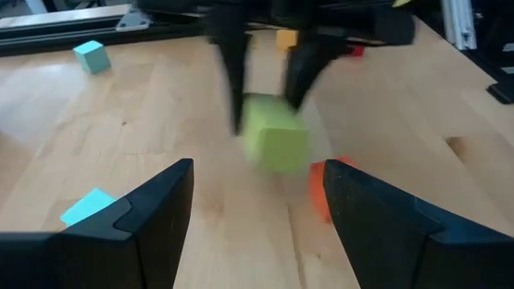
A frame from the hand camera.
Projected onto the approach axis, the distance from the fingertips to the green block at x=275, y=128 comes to 6.2 cm.
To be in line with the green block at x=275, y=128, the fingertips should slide 1.5 cm to the right.
